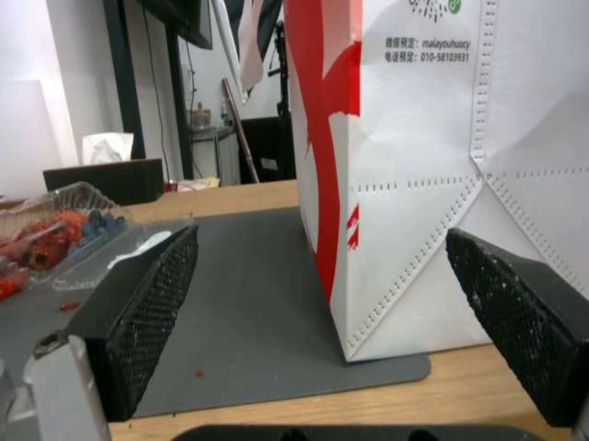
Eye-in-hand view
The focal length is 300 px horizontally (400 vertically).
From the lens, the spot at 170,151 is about 132.6 cm away.
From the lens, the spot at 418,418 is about 18.3 cm away.
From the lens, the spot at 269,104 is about 268.2 cm away.
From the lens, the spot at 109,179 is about 70.6 cm away.
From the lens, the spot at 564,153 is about 20.3 cm away.
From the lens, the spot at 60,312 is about 32.8 cm away.
